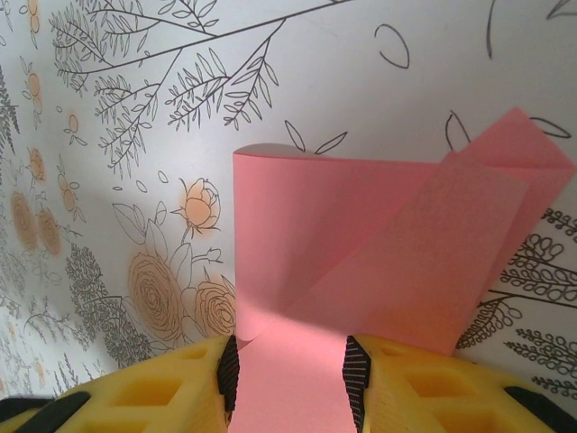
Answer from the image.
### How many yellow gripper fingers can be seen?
Two fingers.

### The spot @ (361, 244) — depth? In inches, please. Roughly is fine.
3 inches

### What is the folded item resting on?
The folded pink paper is resting on a white surface with a floral and leaf pattern.

### The surface at (157, 93) — depth? In inches, please. Roughly is fine.
5 inches

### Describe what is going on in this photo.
A piece of folded pink paper lies on a white surface printed with line-drawn leaves and orange flowers. The yellow gripper fingers with black tips are at the bottom of the view, on either side of part of the paper.

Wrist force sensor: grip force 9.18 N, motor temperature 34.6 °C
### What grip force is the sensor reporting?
The sensor reports a grip force of 9.18 N.

